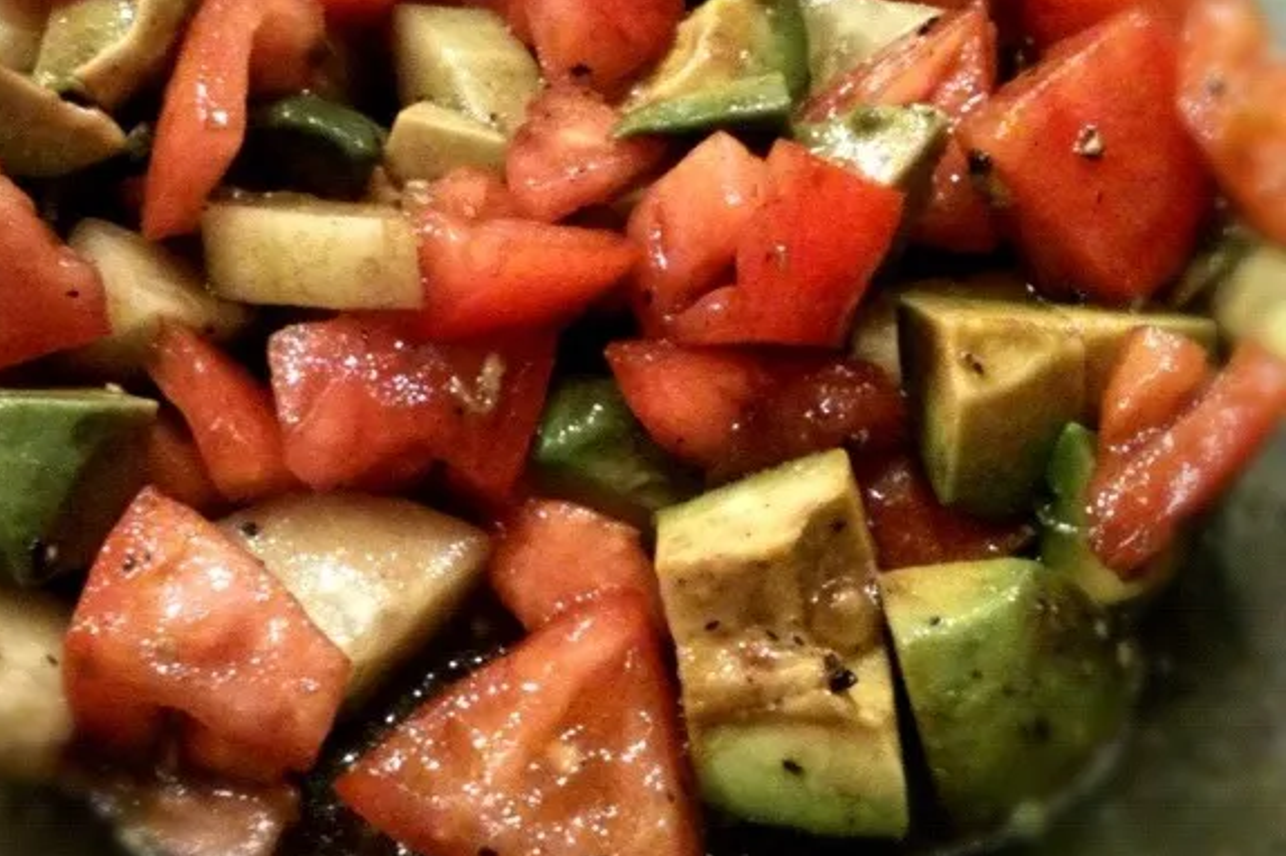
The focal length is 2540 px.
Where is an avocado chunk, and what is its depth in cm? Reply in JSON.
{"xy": [785, 653], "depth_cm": 20.2}
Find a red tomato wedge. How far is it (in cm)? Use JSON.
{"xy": [556, 780], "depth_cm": 20.5}
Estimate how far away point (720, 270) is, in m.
0.217
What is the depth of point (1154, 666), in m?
0.213
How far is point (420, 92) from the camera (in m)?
0.234
